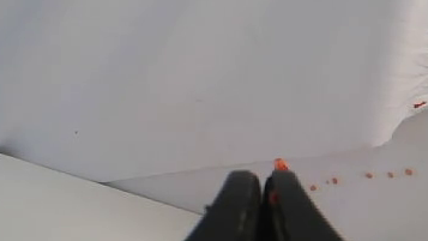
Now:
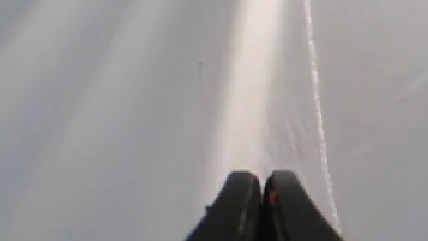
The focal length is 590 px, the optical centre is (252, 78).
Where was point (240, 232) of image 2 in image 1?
on the gripper
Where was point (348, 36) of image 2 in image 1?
out of view
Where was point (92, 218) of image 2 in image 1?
[273, 19]
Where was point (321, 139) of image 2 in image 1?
out of view
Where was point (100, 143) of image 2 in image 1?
out of view
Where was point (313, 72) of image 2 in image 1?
out of view
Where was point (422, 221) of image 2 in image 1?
out of view
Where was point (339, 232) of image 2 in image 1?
out of view
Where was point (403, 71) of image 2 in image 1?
out of view
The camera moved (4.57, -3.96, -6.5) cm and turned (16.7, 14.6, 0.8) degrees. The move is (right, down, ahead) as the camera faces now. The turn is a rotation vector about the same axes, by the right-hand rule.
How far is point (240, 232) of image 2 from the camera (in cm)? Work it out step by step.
Same point in image 1: it moves with the camera, so can't triangulate
Estimated depth: about 9.4 cm
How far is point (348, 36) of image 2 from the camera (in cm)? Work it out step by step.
Same point in image 1: out of view, so can't triangulate
Estimated depth: about 67.4 cm
